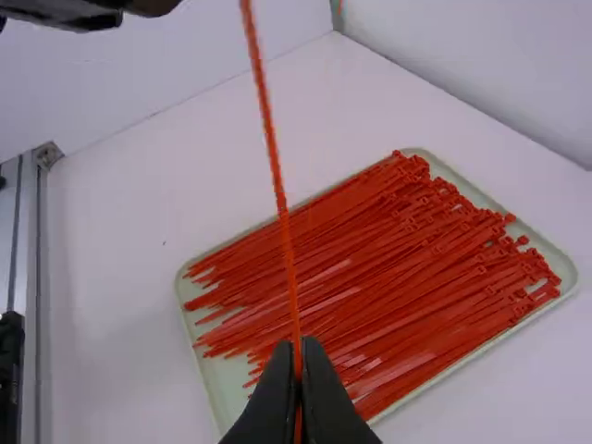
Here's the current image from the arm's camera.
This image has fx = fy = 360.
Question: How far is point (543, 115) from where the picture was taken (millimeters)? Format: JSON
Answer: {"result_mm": 471}

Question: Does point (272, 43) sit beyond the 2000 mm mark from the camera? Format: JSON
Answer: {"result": false}

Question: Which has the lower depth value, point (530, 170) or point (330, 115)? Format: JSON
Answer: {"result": "point (530, 170)"}

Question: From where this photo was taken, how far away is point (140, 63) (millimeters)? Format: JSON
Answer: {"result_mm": 654}

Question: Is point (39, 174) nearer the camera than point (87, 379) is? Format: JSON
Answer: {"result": false}

